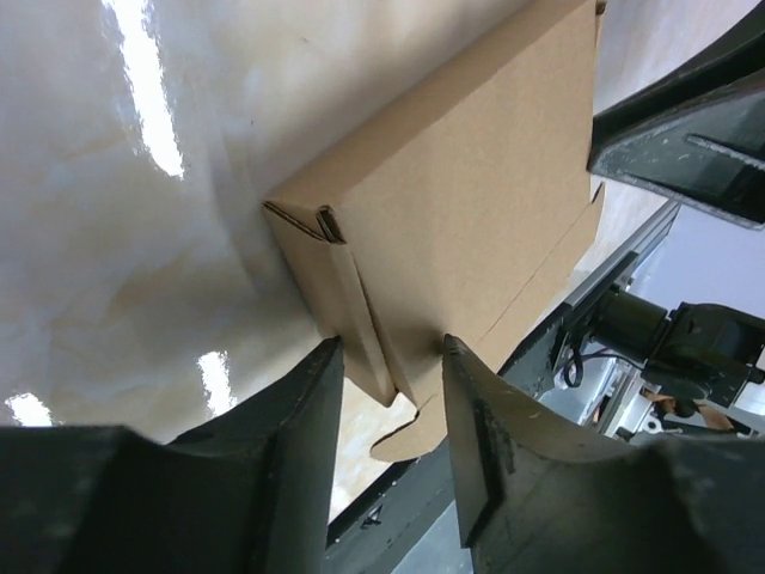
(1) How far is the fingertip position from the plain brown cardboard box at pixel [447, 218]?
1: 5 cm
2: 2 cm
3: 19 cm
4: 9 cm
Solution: 1
